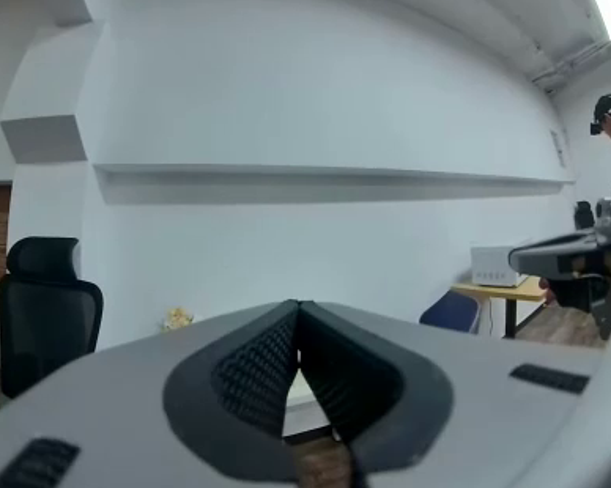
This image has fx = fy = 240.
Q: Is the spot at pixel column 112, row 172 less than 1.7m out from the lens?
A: Yes
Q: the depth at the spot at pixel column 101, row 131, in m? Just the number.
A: 0.720
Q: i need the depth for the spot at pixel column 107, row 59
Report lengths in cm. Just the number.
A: 64.0
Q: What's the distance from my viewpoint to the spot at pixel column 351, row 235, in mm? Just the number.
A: 1289
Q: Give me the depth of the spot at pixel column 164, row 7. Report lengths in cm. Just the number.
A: 75.0
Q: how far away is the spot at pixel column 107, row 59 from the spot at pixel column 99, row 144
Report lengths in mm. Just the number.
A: 412
